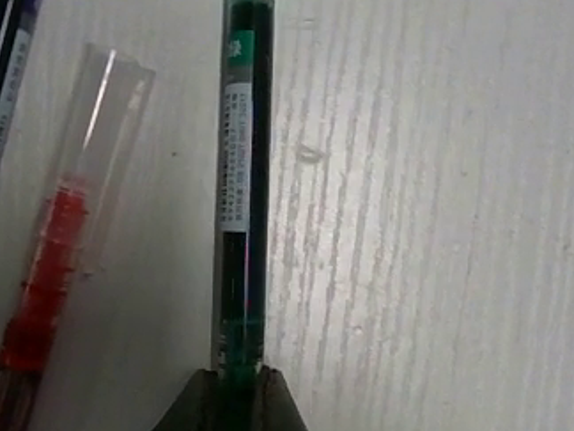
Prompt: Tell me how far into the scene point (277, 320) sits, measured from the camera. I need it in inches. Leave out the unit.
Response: 5.9

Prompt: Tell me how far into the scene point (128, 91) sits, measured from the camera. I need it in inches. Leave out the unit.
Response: 5.8

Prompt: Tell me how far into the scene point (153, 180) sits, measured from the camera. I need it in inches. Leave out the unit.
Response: 5.9

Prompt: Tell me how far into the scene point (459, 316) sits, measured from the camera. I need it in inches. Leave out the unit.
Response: 6.2

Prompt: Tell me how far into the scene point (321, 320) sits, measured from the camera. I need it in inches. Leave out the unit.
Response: 6.0

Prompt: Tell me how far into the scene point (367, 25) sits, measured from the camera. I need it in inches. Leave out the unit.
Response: 6.2

